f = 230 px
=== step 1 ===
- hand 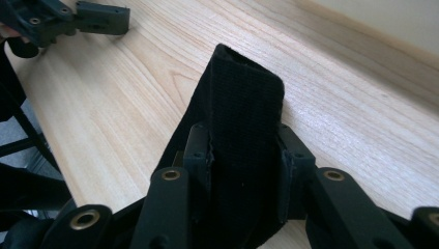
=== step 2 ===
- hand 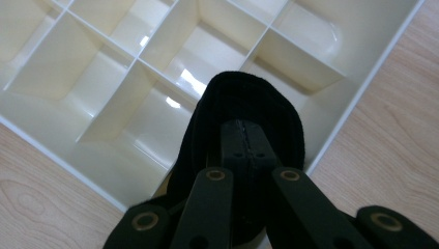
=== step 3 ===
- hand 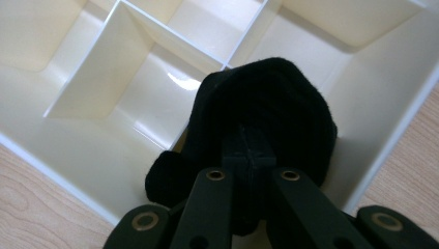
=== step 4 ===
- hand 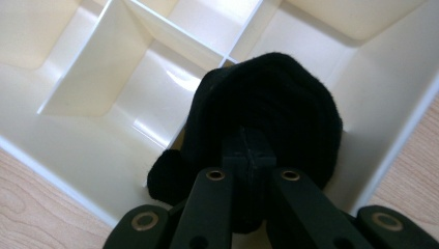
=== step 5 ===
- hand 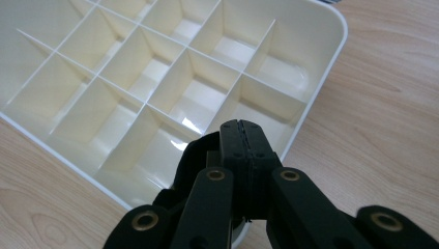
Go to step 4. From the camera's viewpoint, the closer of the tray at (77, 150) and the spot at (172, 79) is the tray at (77, 150).
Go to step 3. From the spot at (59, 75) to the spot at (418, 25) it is 19.8 cm.
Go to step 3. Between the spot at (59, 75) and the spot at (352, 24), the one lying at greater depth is the spot at (59, 75).
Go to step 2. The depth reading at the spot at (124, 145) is 18.1 cm.
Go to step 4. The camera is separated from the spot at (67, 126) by 10.3 cm.
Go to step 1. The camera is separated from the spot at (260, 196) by 8.4 cm.
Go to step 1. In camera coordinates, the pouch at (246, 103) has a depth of 7.9 cm.
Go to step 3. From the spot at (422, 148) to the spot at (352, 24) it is 8.7 cm.
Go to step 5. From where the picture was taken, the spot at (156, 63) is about 25.6 cm away.
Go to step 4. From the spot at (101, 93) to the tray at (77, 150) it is 4.9 cm.
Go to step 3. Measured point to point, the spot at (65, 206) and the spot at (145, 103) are 8.9 cm apart.
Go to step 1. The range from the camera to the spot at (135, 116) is 17.4 cm.
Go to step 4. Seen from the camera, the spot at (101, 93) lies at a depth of 12.7 cm.
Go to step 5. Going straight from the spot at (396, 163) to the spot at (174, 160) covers 20.4 cm.
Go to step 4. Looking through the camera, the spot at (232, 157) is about 7.3 cm away.
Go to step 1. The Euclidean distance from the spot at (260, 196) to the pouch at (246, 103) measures 3.5 cm.
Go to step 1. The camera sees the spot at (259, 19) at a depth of 15.2 cm.
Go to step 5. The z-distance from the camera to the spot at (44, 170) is 23.1 cm.
